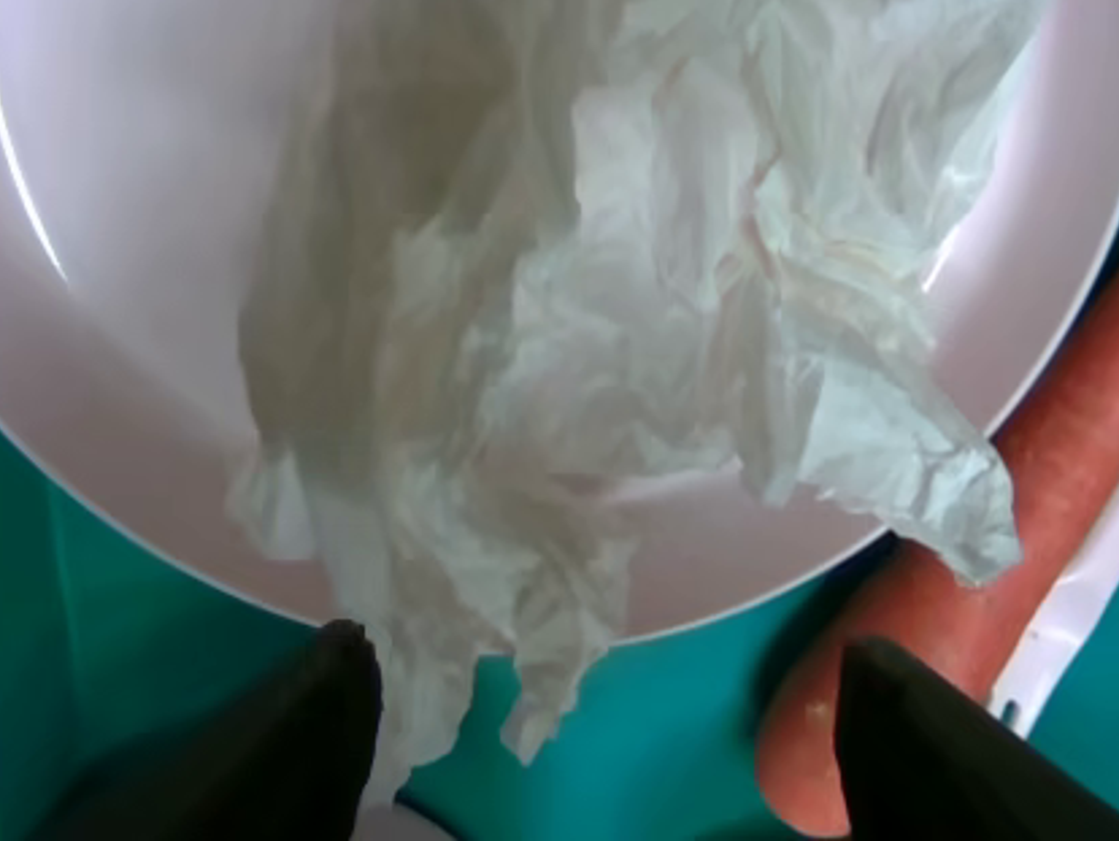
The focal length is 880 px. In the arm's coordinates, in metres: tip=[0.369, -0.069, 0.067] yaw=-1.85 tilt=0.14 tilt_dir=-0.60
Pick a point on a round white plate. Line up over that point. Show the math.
Round white plate: pixel (52, 14)
Going straight down, the gripper lands at: (593, 475)
Offset right in the image ≈ -0.082 m
Offset up in the image ≈ 0.068 m
Image right, in the arm's axes = (cos(yaw), sin(yaw)) = (cos(-1.85), sin(-1.85)) = (-0.276, -0.961)
Image up, in the arm's axes = (-sin(yaw), cos(yaw)) = (0.961, -0.276)
Move = offset right · image right + offset up · image up = -0.082 · (-0.276, -0.961) + 0.068 · (0.961, -0.276) = (0.088, 0.060) m
New position = tip + move = (0.369, -0.069) + (0.088, 0.060) = (0.457, -0.009) m
Length of the move = √(0.088² + 0.060²) = 0.107 m
Lined up before the move (within 0.02 m)? 0.107 ≥ 0.02, so no
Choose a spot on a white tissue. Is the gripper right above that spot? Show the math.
White tissue: pixel (641, 150)
Going straight down, the gripper lands at: (593, 475)
Offset right in the image ≈ 0.007 m
Offset up in the image ≈ 0.050 m
Image right, in the arm's axes = (cos(yaw), sin(yaw)) = (cos(-1.85), sin(-1.85)) = (-0.276, -0.961)
Image up, in the arm's axes = (-sin(yaw), cos(yaw)) = (0.961, -0.276)
Move = offset right · image right + offset up · image up = 0.007 · (-0.276, -0.961) + 0.050 · (0.961, -0.276) = (0.046, -0.021) m
New position = tip + move = (0.369, -0.069) + (0.046, -0.021) = (0.415, -0.090) m
Length of the move = √(0.046² + (-0.021)²) = 0.051 m
Lined up (within 0.02 m)? 0.051 ≥ 0.02, so no
